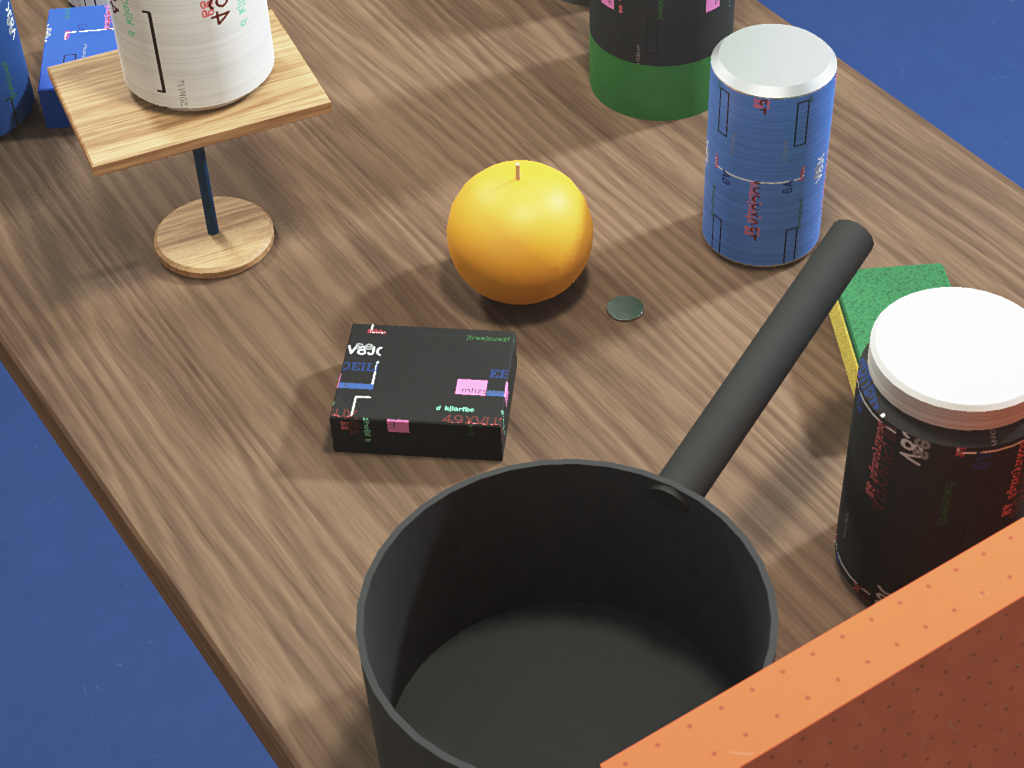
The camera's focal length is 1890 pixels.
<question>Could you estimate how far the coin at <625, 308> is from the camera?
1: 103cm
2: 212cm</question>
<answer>1</answer>
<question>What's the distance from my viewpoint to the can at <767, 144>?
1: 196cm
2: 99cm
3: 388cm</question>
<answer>2</answer>
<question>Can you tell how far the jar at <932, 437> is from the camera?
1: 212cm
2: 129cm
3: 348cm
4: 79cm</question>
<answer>4</answer>
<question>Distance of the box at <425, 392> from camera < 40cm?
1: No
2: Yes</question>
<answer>1</answer>
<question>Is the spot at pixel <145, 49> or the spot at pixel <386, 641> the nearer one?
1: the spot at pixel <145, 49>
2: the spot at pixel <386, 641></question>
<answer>2</answer>
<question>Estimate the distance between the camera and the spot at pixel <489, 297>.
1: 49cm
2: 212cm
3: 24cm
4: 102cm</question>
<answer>4</answer>
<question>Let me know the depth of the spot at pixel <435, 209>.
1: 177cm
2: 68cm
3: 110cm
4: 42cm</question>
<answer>3</answer>
